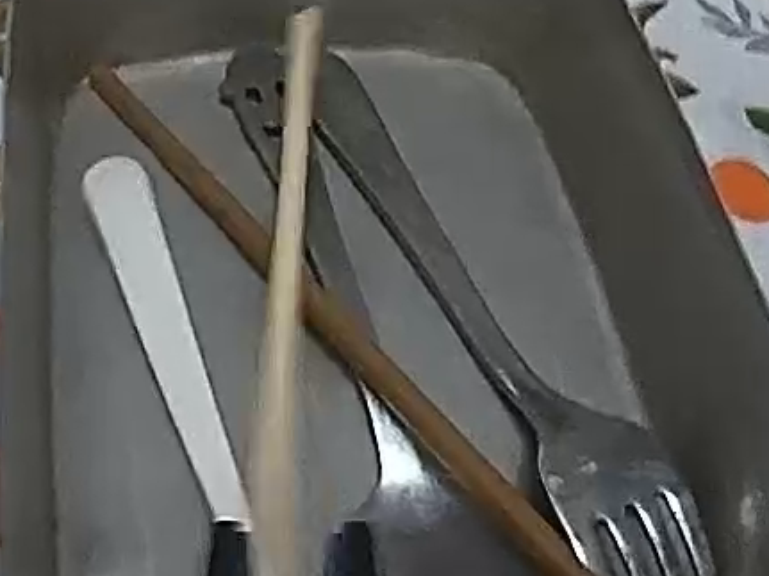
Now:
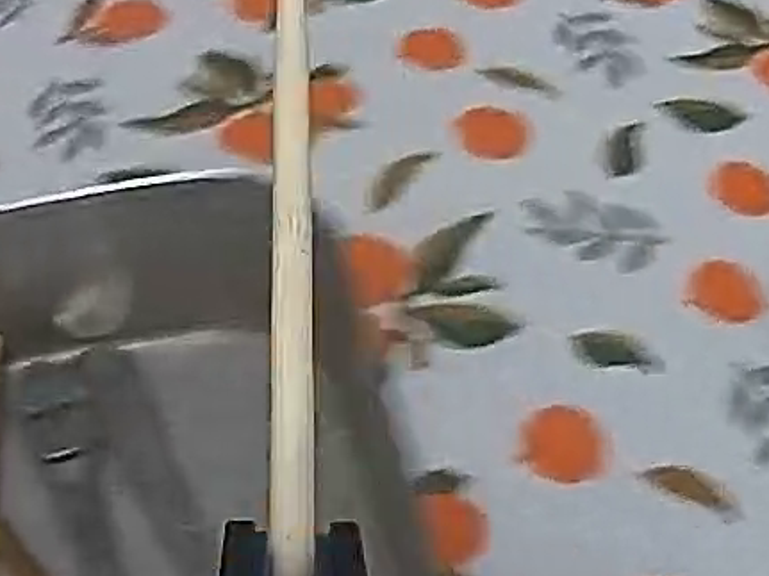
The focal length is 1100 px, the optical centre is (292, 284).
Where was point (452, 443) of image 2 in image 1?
hidden
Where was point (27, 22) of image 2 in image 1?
out of view
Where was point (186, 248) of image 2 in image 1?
out of view
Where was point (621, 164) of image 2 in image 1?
out of view
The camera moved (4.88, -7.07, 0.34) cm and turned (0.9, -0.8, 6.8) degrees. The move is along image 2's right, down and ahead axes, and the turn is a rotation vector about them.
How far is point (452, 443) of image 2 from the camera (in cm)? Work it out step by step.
Match in image 1: hidden, so can't triangulate
Depth by eye ≈ 25.3 cm
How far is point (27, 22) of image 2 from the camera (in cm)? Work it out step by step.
Match in image 1: out of view, so can't triangulate
Depth by eye ≈ 35.2 cm
